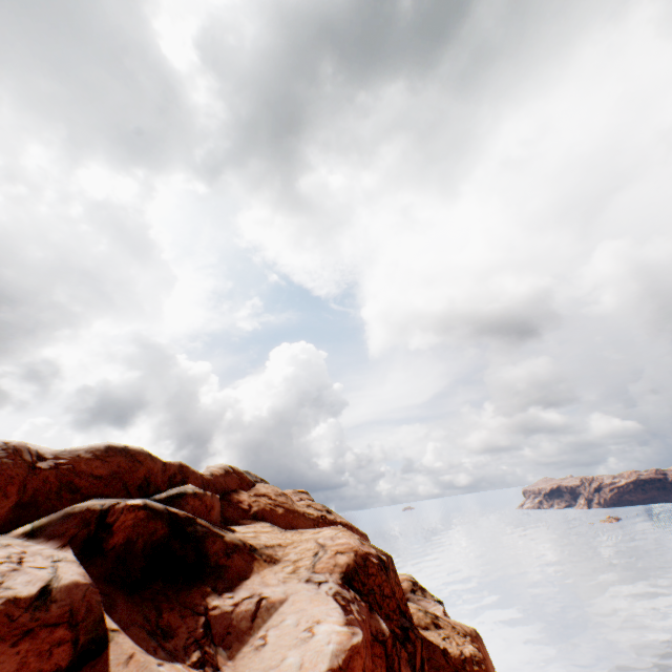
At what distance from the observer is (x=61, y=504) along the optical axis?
19688 millimetres

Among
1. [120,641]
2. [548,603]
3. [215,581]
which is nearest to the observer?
[120,641]

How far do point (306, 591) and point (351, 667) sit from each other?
4.93 metres

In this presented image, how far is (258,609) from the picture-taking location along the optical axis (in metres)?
15.8

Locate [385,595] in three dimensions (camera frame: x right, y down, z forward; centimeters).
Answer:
(282, 1470, 1900)

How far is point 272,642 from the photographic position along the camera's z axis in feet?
46.4

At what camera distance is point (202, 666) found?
12336 millimetres

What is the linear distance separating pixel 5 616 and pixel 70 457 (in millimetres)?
12893

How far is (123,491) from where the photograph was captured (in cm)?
2227

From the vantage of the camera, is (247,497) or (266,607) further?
(247,497)

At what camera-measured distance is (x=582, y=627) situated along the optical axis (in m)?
58.4

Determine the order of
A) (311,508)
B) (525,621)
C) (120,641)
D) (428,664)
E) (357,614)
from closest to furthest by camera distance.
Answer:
(120,641)
(357,614)
(428,664)
(311,508)
(525,621)

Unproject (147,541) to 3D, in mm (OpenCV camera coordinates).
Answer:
(-9632, 10491, 17172)

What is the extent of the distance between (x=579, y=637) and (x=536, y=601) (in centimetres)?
1911

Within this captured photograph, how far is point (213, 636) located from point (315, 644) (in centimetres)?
431

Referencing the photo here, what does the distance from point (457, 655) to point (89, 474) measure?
26.9m

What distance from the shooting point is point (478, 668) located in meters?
22.1

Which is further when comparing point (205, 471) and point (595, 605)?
point (595, 605)

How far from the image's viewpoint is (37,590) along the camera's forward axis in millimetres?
11656

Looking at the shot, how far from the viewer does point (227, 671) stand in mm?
12742

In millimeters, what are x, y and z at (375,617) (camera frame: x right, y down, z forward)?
(2000, 14317, 17062)

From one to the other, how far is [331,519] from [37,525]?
26.1 metres
